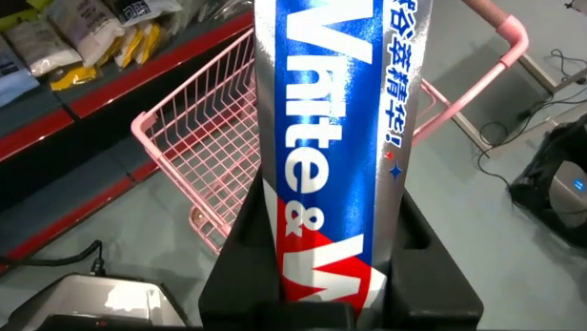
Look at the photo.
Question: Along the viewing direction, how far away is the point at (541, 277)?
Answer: 54.2 in.

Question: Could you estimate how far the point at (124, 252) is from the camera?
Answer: 43.3 in.

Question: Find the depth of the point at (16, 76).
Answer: 27.2 in.

